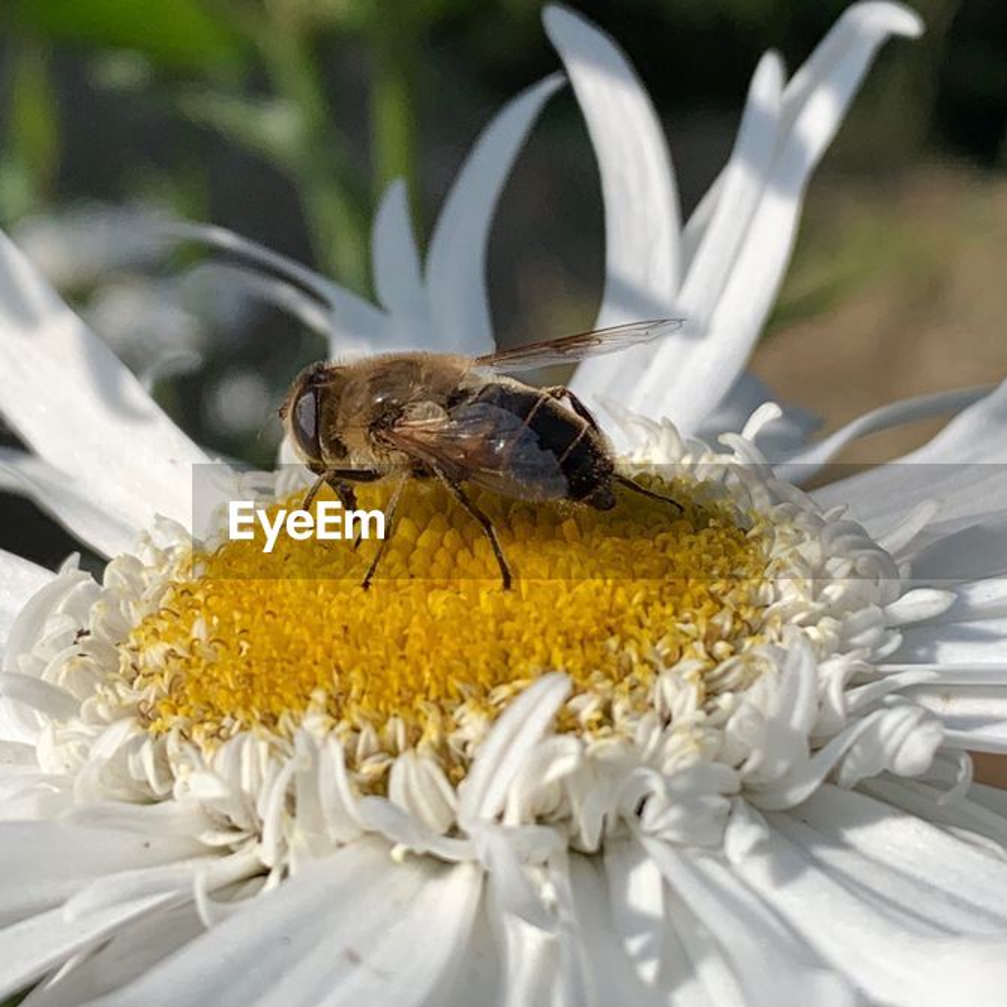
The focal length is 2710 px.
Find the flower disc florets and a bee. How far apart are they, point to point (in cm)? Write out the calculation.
Flower disc florets: at (461, 652), depth ≈ 10.4 cm
Bee: at (461, 426), depth ≈ 11.1 cm
Gap across the image ≈ 0.9 cm
Depth gap = 11.1 - 10.4 = 0.7 cm
Straight-line distance = √(gap across the image² + depth gap²) = √(0.9² + 0.7²) = 1.1 cm
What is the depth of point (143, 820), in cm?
10.2
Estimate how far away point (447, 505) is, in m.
0.113
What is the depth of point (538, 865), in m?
0.098
